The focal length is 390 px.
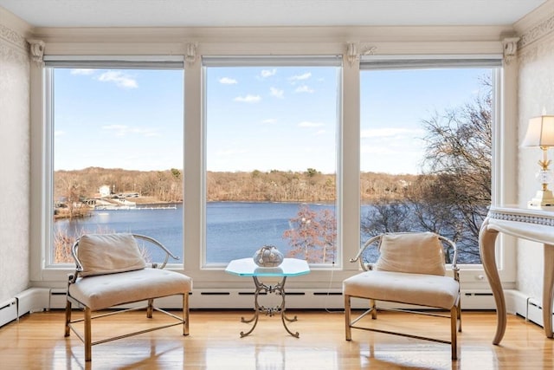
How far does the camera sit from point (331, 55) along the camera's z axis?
3.69 meters

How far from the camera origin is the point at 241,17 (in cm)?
345

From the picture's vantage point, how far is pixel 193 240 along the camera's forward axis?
3.70 m

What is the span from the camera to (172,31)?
145 inches

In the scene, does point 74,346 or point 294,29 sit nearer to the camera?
point 74,346

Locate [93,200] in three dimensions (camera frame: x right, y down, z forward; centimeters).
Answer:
(-179, 15, 381)

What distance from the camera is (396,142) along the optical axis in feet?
12.5

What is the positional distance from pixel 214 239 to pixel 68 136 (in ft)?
5.74

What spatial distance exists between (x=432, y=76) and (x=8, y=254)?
420 centimetres

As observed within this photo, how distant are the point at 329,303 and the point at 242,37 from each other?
2634 millimetres

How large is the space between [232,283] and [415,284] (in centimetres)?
170

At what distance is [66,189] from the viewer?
3809 mm

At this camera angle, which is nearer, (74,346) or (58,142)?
(74,346)

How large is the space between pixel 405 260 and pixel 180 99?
2553 millimetres

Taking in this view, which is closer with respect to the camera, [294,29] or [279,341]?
[279,341]

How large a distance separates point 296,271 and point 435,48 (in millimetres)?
2465

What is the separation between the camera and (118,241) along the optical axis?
3273 mm

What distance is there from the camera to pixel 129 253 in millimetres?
3250

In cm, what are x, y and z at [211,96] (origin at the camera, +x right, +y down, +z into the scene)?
(-64, -86, 381)

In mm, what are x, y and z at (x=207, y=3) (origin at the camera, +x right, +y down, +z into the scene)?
(-568, -1482, 3176)

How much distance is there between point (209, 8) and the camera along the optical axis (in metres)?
3.27
